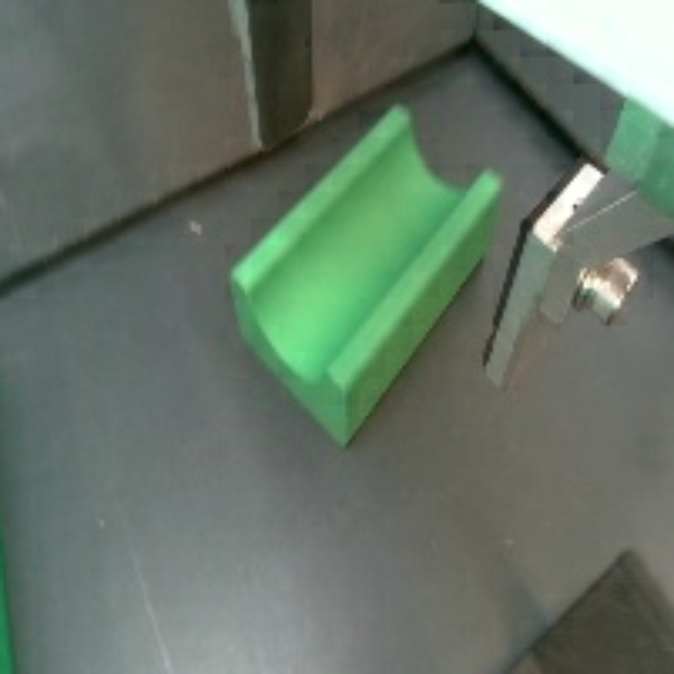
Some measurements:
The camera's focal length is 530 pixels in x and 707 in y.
**What distance separates the spot at pixel 662,417 from the camera (m)? Reply in plain English.**
Maybe 0.209 m.

**Could you estimate how far the spot at pixel 290,430 is from the camera (m)? Reply in plain English.**
The camera is 0.208 m from the spot at pixel 290,430.

**how far apart the spot at pixel 290,430 and the spot at pixel 662,417
(in m) Reply in plain English.**
Best guess: 0.151 m.

**Any idea how far the spot at pixel 206,92 is from the spot at pixel 638,424 (m)? Reply in plain English.**
Estimated: 0.221 m.

**Tell me how far into the scene the spot at pixel 115,524 sits, measured from the camera. (in m) Reply in plain English.**
The spot at pixel 115,524 sits about 0.193 m away.

